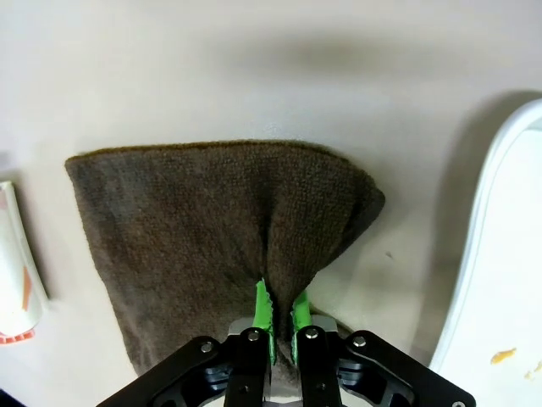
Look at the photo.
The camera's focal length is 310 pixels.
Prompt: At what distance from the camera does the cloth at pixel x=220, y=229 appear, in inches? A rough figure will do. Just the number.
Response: 6

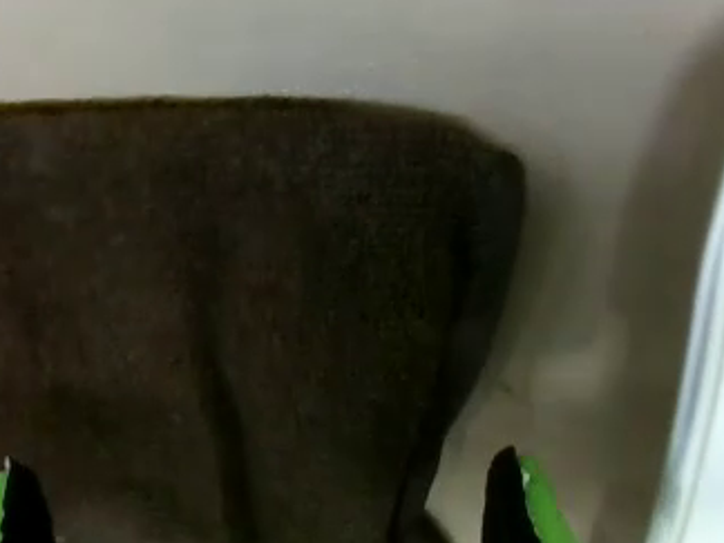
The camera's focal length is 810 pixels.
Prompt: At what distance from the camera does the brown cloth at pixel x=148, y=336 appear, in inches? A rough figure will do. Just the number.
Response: 6

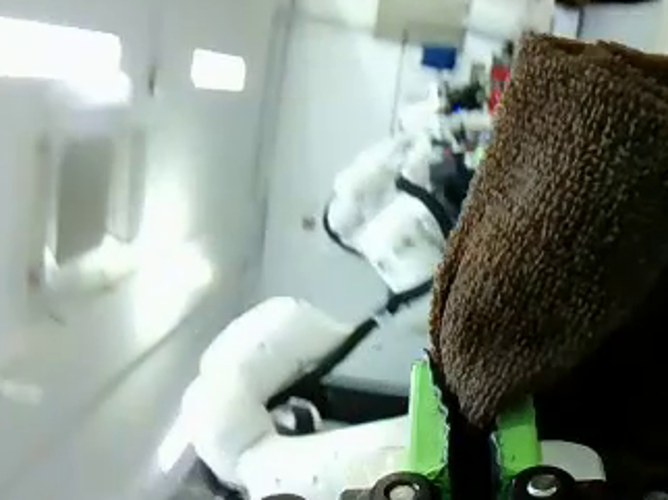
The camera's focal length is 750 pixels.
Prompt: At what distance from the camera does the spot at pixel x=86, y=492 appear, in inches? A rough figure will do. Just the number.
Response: 130

